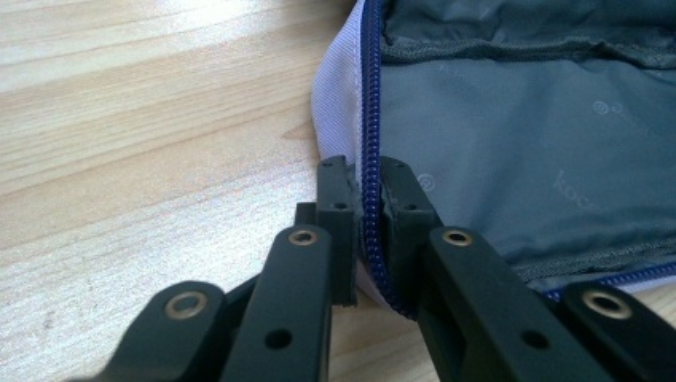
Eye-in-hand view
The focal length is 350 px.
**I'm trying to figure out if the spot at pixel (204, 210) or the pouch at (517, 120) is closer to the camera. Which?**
Looks like the spot at pixel (204, 210).

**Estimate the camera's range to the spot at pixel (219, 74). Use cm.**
12.6 centimeters or so.

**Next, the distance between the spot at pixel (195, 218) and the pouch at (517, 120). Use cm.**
It's about 12.1 centimeters.

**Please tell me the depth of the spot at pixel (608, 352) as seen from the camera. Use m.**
Around 0.050 meters.

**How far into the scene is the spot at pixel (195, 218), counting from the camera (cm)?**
I'd say 10.5 centimeters.

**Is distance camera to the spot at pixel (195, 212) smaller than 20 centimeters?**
Yes

